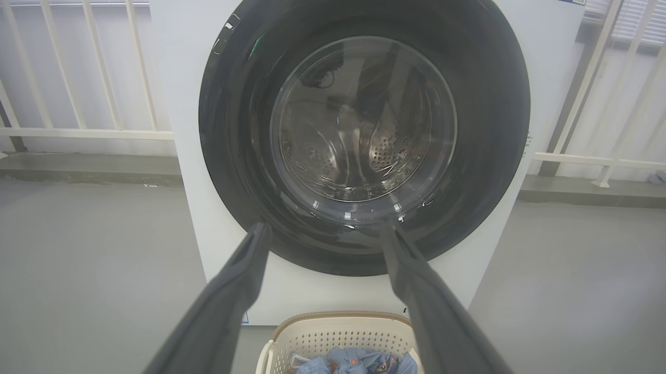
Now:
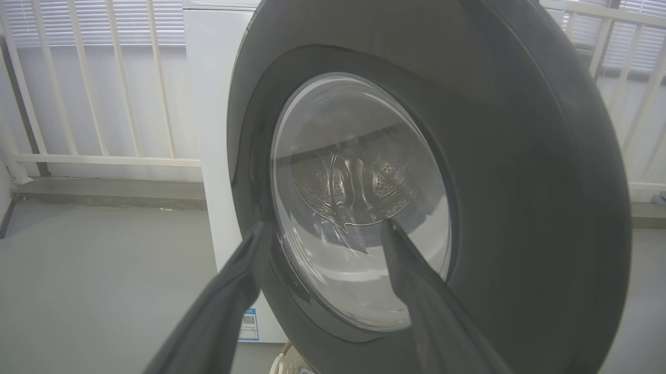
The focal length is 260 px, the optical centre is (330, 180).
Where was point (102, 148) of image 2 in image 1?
[78, 120]
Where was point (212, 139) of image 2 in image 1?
[185, 106]
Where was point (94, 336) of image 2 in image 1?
[75, 320]
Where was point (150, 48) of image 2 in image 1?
[123, 7]
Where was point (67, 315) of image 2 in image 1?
[46, 297]
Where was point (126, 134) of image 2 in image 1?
[102, 105]
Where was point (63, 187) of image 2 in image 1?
[40, 162]
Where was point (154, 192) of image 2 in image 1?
[137, 167]
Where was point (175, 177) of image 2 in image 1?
[159, 151]
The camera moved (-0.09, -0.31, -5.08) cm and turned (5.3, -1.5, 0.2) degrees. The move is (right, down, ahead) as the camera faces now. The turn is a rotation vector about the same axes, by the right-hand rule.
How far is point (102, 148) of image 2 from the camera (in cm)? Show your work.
Same point in image 1: (78, 120)
Lens distortion: too large to triangulate
Estimated depth ≈ 118.4 cm
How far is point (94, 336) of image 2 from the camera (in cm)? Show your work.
Same point in image 1: (75, 320)
Lens distortion: too large to triangulate
Estimated depth ≈ 61.0 cm
